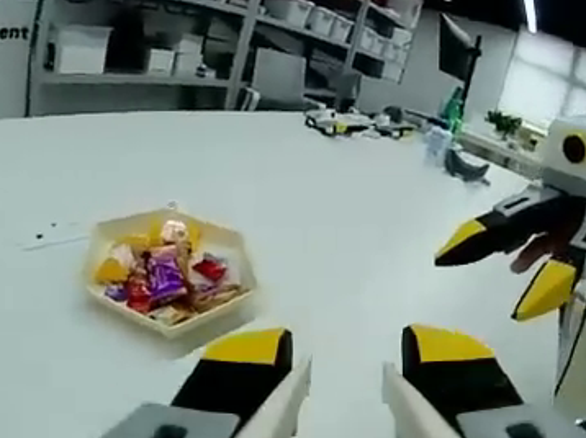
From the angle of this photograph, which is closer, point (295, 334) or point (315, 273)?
point (295, 334)

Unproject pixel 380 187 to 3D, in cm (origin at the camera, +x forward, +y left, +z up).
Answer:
(84.9, -22.0, 7.9)

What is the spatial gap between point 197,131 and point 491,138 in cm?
309.5

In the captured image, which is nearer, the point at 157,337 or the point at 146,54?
the point at 157,337

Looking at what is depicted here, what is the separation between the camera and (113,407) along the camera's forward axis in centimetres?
22.3

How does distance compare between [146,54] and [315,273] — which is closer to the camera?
[315,273]

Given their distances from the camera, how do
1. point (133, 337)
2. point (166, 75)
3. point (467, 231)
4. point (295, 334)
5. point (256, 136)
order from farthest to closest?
point (166, 75)
point (256, 136)
point (295, 334)
point (133, 337)
point (467, 231)

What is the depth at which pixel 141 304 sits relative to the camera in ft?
1.044

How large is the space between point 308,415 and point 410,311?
217 millimetres

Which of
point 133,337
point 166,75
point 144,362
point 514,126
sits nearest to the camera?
point 144,362

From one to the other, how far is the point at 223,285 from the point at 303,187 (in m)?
0.407

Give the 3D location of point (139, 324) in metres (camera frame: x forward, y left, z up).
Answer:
(0.314, 0.156, -0.108)

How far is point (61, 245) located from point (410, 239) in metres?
0.566

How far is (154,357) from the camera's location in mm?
285

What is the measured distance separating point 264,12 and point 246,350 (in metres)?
3.036

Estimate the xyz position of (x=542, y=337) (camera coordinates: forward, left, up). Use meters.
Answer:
(0.387, -0.352, -0.189)

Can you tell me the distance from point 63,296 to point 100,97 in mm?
2426

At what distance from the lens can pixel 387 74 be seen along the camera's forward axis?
170.37 inches

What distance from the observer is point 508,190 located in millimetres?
1161

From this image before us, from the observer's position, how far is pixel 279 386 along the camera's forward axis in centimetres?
8.2

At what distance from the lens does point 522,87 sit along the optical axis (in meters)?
4.274

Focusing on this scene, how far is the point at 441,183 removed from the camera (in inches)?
39.70

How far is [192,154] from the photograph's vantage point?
2.504 feet
